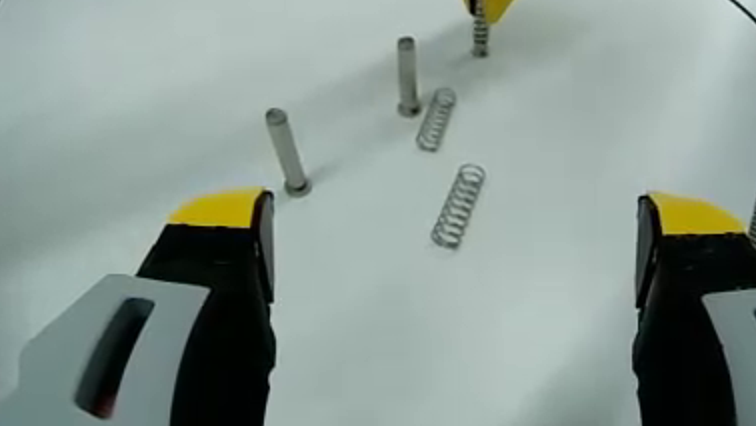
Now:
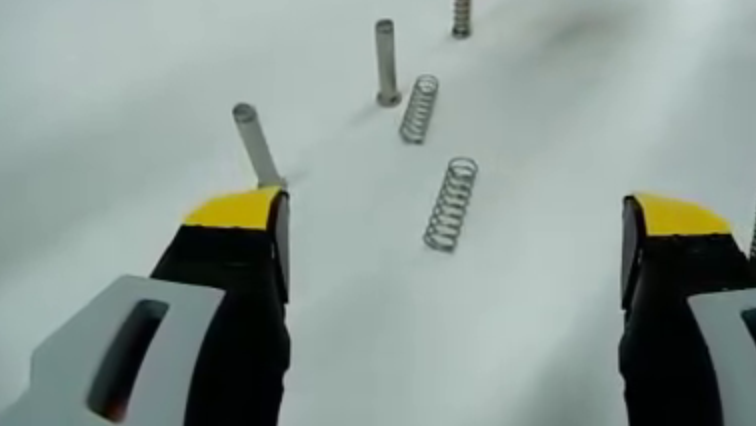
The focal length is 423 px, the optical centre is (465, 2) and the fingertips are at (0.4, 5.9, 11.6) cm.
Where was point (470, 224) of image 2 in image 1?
[475, 225]
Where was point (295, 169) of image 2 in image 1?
[318, 170]
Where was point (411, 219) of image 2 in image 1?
[420, 220]
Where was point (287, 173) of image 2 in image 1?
[311, 173]
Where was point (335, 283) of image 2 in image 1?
[347, 281]
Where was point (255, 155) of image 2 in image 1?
[283, 155]
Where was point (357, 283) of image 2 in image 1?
[368, 275]
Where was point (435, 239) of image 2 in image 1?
[440, 236]
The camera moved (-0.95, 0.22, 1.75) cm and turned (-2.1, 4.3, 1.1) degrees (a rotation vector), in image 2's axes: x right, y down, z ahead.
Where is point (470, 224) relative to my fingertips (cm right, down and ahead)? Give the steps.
In image 1: (475, 225)
Lens distortion: too large to triangulate
Depth: about 18.7 cm
Right of the camera: about 0.2 cm
Down from the camera: about 10.9 cm
From the fingertips = (right, down, depth) - fingertips = (0.2, 10.9, 18.7) - (0.4, 5.9, 11.6) = (-0.2, 5.0, 7.1) cm
Would the fingertips close on that exact spot? no
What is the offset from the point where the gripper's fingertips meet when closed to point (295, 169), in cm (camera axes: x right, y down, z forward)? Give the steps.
In image 1: (318, 170)
Lens distortion: too large to triangulate
Depth: about 21.0 cm
Right of the camera: about -9.5 cm
Down from the camera: about 9.3 cm
From the fingertips = (right, down, depth) - fingertips = (-9.5, 9.3, 21.0) - (0.4, 5.9, 11.6) = (-9.9, 3.4, 9.4) cm
Would the fingertips close on that exact spot? no
